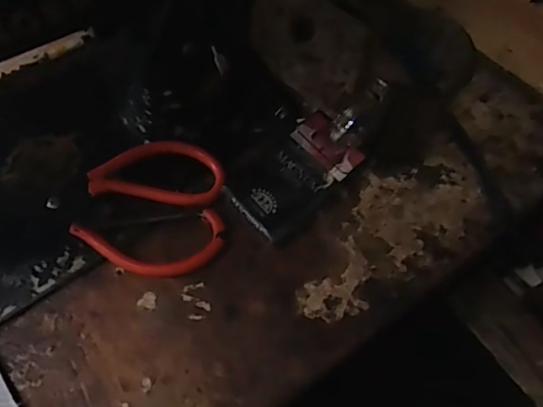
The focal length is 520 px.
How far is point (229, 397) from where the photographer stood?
1.061 ft

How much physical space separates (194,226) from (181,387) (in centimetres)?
10.7

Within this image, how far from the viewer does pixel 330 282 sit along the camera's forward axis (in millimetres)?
354

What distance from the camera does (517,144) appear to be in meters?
0.397

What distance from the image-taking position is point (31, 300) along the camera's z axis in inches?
13.76

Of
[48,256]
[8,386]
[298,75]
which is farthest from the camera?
[298,75]

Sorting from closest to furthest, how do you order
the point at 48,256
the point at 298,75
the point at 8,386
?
1. the point at 8,386
2. the point at 48,256
3. the point at 298,75

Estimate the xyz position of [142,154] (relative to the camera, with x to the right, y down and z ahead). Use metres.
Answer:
(-0.096, -0.037, 0.387)

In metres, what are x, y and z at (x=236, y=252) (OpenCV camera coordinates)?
(-0.024, 0.034, 0.364)

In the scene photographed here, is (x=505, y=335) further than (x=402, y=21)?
Yes

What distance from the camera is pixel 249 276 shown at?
35.5 cm

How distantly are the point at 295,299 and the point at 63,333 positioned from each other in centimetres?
15.3

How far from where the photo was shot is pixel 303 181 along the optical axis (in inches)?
14.54

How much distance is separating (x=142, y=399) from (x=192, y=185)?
0.489 feet

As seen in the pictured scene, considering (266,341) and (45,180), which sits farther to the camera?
(45,180)

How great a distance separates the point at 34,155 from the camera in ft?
1.281

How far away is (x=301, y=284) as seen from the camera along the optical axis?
0.353m

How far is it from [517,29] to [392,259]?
188 millimetres

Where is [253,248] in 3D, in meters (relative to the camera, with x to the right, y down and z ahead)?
(-0.012, 0.032, 0.364)

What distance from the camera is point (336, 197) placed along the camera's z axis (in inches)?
14.96

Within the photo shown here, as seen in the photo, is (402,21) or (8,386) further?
(402,21)

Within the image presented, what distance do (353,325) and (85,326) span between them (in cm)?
17.6

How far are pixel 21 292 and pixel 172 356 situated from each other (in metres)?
0.112
